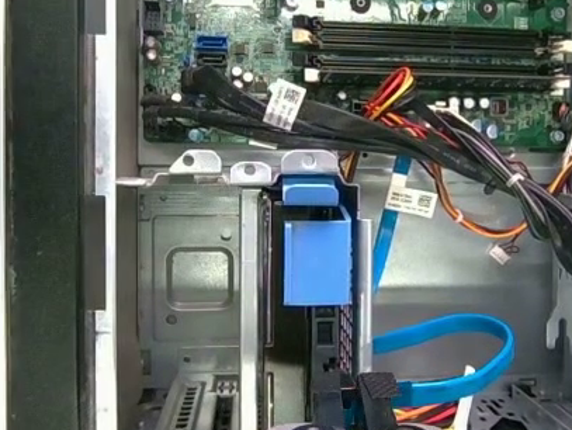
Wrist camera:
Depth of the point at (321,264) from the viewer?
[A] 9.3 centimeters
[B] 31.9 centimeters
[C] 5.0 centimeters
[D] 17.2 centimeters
D

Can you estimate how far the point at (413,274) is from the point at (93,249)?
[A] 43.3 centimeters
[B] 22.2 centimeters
B

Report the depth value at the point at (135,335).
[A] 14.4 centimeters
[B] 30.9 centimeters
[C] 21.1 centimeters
B

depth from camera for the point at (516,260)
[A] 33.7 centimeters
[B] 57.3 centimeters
A

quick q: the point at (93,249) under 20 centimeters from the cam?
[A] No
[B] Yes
B

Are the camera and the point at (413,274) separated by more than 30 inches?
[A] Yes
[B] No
B

